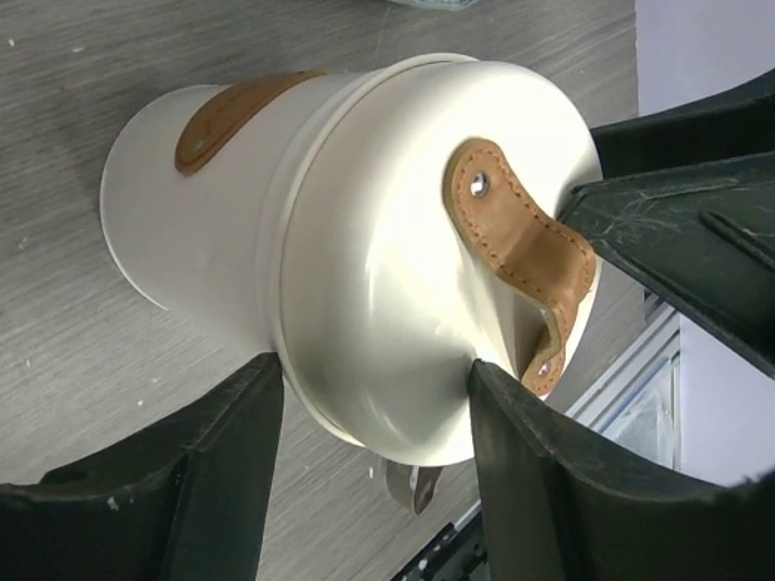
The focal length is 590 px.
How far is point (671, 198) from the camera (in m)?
0.147
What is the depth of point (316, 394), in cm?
13.9
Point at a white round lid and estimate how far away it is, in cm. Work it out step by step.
Pixel: (389, 306)
Endpoints: (352, 440), (495, 63)
Apparent size = sqrt((495 - 352)^2 + (440 - 63)^2) = 403 px
True size ≈ 9.5 cm
Depth = focal length * true size / apparent size = 590 * 9.5 / 403 = 13.9 cm
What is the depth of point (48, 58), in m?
0.211
